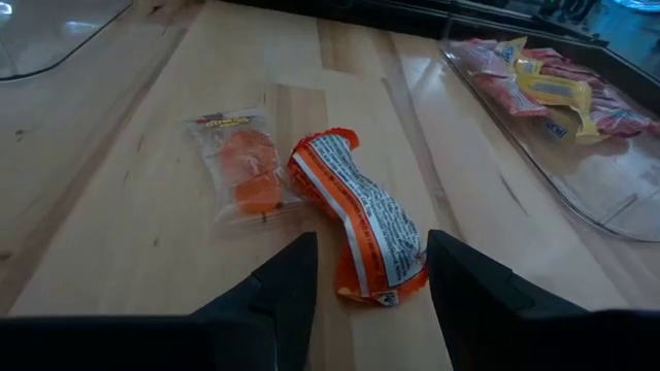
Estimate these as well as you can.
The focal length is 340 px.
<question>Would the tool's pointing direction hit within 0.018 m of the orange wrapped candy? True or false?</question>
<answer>True</answer>
